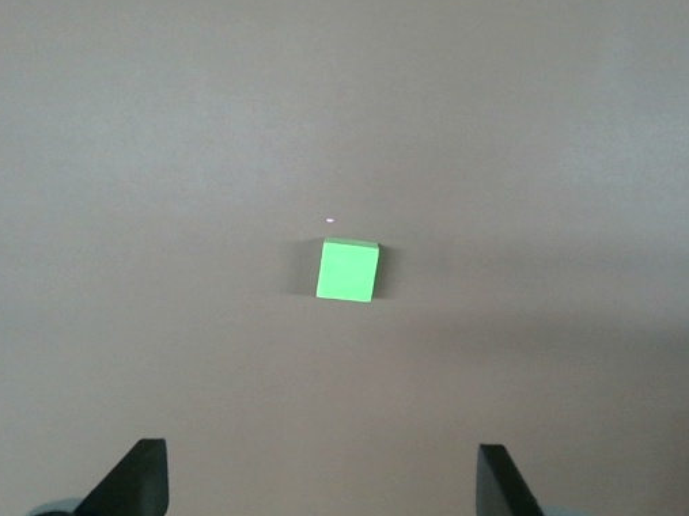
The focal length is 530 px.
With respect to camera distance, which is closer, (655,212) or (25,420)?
(655,212)

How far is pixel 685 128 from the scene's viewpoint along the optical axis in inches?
23.29

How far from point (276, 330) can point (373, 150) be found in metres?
0.24

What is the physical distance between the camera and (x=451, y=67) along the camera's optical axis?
591 mm

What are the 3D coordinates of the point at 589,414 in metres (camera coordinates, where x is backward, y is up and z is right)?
(-0.638, -0.195, 0.303)

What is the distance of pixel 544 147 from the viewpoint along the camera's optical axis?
0.60 meters

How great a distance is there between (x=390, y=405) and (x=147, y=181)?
39.5 centimetres

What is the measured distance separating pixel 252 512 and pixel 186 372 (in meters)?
0.20

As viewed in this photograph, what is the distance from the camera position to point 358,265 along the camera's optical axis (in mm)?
566

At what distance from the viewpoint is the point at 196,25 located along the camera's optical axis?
59.4 cm

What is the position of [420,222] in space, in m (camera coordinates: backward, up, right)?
(-0.614, 0.042, 0.089)

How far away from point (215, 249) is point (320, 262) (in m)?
0.12

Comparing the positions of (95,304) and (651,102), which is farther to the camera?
(95,304)

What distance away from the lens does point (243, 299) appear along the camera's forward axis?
0.63 meters

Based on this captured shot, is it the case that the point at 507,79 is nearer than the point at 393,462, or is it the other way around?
the point at 507,79

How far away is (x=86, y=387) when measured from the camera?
653mm

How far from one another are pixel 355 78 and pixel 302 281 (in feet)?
0.79

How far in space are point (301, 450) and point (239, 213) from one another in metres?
0.30

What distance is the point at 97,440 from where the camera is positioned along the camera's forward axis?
0.66 metres

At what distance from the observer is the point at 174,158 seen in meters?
0.61

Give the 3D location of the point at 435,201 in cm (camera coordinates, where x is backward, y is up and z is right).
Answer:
(-61.1, 6.5, 10.6)
